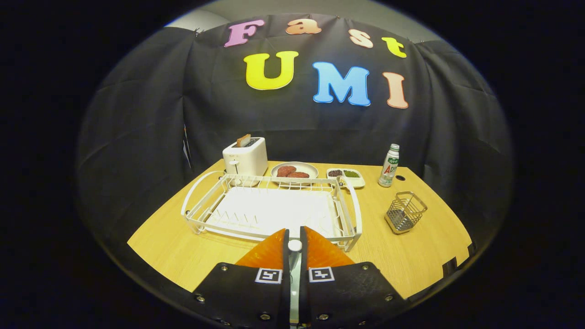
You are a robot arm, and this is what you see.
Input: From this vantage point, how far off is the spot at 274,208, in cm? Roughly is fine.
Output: 45 cm
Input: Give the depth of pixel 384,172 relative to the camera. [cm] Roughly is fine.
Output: 55 cm
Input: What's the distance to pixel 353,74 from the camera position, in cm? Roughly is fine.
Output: 67 cm
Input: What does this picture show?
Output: A wide-angle view from a gripper facing a wooden table with kitchen items on it, in front of a black cloth backdrop with colorful letters.
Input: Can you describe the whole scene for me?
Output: A light wooden table holds a white rack, a small appliance, a plate of food, a dark dish, a bottle and a small metal basket. Black cloth hangs behind it with big colorful letters spelling "Fast UMI". A gripper with orange fingers and black-and-white markers reaches in from the bottom of the round fisheye view.
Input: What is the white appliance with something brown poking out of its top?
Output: A toaster
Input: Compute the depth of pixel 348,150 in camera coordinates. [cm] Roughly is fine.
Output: 89 cm
